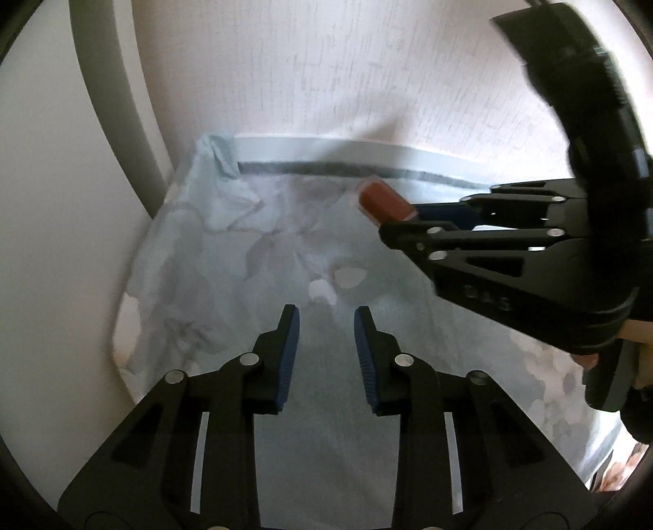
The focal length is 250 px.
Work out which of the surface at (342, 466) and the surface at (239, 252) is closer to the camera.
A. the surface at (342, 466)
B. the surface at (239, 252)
A. the surface at (342, 466)
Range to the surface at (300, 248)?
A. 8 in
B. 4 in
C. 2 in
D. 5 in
A. 8 in
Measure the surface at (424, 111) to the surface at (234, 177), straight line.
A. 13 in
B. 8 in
B. 8 in
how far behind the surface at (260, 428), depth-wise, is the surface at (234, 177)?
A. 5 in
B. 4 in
B. 4 in
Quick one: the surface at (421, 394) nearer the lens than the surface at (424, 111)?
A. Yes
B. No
A. Yes
